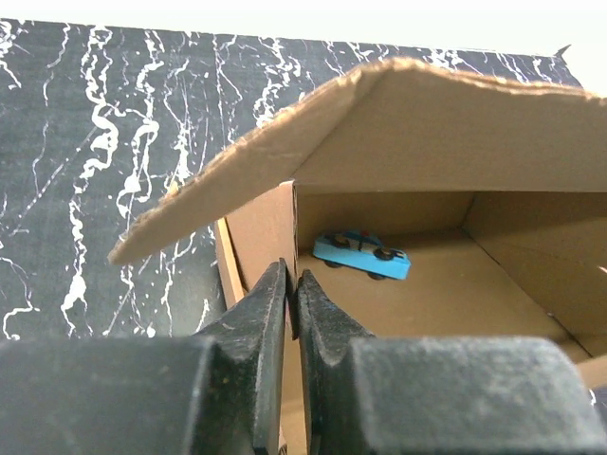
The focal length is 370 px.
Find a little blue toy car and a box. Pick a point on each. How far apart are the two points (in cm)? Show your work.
Little blue toy car: at (353, 248), depth ≈ 32.4 cm
Box: at (489, 261), depth ≈ 35.1 cm
Difference in the image plane ≈ 13.5 cm
Depth difference = 35.1 - 32.4 = 2.7 cm
Distance = sqrt(difference in the image plane^2 + depth difference^2) = sqrt(13.5^2 + 2.7^2) = 13.8 cm
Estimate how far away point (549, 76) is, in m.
0.601
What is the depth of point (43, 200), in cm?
32.0
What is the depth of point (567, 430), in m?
0.029
